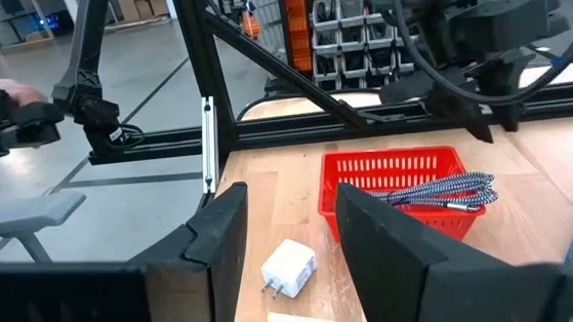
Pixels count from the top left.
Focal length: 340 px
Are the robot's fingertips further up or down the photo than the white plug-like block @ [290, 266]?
Up.
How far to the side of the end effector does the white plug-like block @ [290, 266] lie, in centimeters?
Right 2.1 cm.
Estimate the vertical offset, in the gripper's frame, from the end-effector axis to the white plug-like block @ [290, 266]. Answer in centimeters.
Down 17.6 cm.
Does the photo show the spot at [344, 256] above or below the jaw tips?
Below.
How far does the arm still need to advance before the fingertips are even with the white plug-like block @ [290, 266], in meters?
Around 0.167 m.
